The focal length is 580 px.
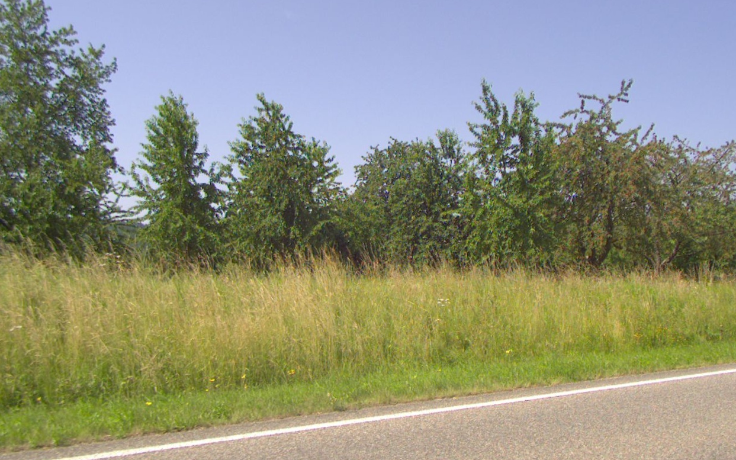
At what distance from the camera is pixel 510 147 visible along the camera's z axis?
24473mm

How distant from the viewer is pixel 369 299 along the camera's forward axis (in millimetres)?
11489

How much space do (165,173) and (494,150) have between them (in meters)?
13.3

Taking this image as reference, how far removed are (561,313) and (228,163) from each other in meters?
16.0

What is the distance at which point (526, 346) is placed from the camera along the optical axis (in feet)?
35.7

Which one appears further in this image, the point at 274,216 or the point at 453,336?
the point at 274,216

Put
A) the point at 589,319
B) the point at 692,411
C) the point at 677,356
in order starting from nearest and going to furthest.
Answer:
the point at 692,411
the point at 677,356
the point at 589,319

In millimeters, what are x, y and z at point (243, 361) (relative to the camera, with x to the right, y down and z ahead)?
(-1710, 1740, 7854)

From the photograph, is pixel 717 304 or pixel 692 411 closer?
pixel 692 411

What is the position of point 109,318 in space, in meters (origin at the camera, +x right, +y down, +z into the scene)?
(-3.47, 1.14, 7.61)

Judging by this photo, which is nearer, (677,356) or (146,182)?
(677,356)

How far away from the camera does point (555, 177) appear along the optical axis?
77.0ft

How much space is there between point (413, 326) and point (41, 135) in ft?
73.3

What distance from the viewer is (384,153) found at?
45.6 metres

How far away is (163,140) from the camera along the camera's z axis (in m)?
25.2

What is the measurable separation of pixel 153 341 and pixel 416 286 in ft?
21.0

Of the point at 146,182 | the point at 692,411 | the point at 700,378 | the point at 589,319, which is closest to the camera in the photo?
the point at 692,411

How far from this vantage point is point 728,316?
15349mm

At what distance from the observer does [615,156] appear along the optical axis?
1081 inches

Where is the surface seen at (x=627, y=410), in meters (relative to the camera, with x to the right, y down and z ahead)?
(2.84, 1.91, 6.40)

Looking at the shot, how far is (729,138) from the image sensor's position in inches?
1329

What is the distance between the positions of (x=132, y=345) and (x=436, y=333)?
17.4ft

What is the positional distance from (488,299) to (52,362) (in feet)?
26.9
